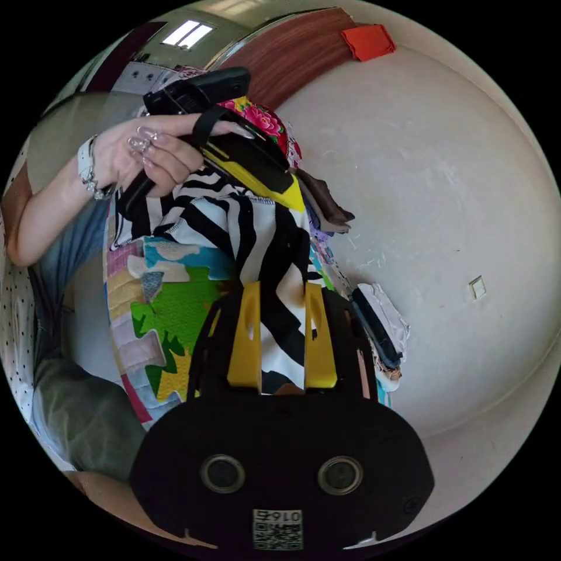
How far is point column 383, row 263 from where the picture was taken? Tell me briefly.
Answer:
Depth: 1051 millimeters.
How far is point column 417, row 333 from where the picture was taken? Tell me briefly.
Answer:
Depth: 944 millimeters.
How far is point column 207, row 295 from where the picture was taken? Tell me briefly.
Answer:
Depth: 301 millimeters.
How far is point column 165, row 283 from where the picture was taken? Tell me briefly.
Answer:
Depth: 250 millimeters.
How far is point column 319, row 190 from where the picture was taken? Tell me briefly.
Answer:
Depth: 946 millimeters.
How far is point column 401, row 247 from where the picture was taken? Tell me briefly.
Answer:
Depth: 960 millimeters.
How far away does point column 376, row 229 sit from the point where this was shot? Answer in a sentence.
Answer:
Point column 376, row 229 sits about 1043 millimeters away.
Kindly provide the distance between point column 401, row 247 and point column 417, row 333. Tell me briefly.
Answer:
About 636 millimeters apart.
